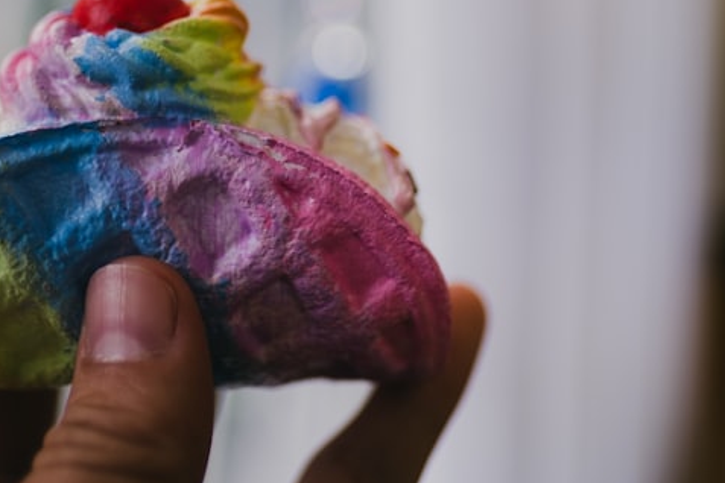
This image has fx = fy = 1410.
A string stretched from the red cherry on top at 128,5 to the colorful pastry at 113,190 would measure 2.7 cm.
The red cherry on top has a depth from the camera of 19.4 cm.
